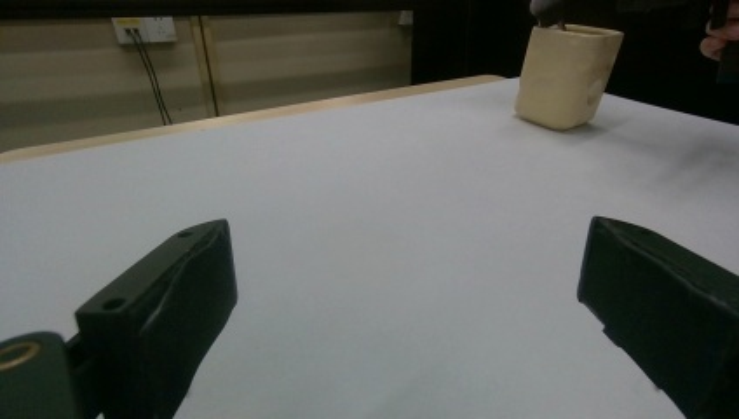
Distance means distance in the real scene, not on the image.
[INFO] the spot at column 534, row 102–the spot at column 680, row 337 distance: 17.6 in
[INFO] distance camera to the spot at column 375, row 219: 11.3 in
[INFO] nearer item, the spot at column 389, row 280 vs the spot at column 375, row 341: the spot at column 375, row 341
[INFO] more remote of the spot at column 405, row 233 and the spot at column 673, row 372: the spot at column 405, row 233
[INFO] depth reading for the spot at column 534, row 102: 18.1 in
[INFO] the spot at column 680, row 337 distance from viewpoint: 2.6 in
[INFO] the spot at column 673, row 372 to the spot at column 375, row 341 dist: 5.6 in
